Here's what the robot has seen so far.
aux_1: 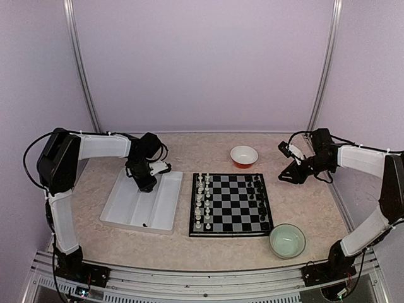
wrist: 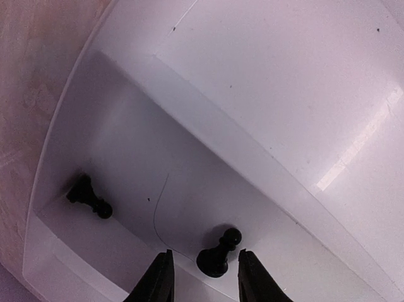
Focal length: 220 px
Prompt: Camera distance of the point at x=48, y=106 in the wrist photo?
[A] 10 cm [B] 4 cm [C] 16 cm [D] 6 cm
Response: A

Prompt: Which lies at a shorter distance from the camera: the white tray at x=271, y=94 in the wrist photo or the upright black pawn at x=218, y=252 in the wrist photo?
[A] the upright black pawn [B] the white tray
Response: B

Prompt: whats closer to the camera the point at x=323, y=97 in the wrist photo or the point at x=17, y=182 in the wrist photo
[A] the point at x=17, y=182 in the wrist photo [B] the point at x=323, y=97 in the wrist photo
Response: B

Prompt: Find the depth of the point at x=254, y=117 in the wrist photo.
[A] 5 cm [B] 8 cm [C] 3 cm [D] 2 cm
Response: B

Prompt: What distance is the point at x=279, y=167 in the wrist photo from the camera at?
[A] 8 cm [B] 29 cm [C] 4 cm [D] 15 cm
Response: A

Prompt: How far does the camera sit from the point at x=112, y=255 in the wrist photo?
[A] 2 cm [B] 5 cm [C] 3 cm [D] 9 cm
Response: D

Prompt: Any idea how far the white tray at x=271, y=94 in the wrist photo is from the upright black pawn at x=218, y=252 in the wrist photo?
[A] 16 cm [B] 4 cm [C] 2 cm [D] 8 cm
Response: D

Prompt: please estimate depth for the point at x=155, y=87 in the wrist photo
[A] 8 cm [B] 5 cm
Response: A

